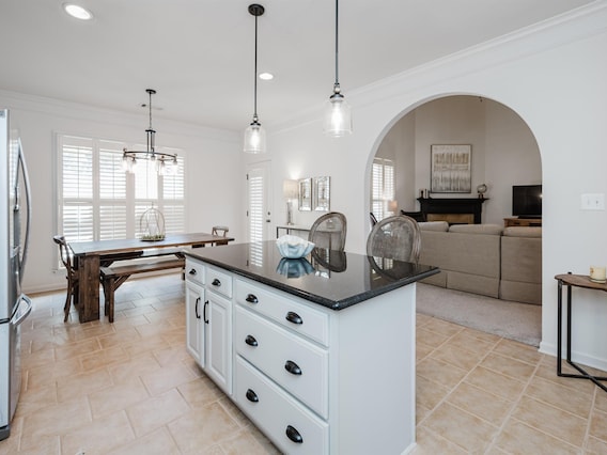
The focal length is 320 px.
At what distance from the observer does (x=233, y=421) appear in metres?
1.85

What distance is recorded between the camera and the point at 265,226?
618 cm

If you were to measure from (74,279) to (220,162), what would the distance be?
11.7ft

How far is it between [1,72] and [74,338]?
3144 mm

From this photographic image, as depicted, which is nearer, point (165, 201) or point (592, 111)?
point (592, 111)

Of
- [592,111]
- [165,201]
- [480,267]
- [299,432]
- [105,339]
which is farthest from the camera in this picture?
[165,201]

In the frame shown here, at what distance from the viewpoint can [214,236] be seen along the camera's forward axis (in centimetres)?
491

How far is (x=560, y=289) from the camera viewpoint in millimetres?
2386

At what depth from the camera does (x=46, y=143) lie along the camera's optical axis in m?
4.50

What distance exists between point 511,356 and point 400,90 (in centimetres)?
292

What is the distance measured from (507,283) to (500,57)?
102 inches

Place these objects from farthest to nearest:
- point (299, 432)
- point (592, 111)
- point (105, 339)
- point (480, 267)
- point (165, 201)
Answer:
point (165, 201) → point (480, 267) → point (105, 339) → point (592, 111) → point (299, 432)

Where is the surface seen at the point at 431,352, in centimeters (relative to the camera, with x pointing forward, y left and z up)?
(272, -108, -106)

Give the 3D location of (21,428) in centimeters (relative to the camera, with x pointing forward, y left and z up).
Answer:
(177, 160, -114)

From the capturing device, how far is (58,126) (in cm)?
458

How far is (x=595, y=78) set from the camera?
8.04 feet

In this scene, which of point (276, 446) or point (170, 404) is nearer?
point (276, 446)

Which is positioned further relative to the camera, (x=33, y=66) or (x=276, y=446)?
(x=33, y=66)

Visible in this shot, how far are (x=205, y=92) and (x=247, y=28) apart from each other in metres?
1.78

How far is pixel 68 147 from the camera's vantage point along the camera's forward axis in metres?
4.68

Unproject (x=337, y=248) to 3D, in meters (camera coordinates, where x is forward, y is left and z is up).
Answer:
(3.21, -0.33, -0.21)

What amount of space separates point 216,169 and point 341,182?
2968 mm

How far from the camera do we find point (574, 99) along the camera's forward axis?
2537 mm
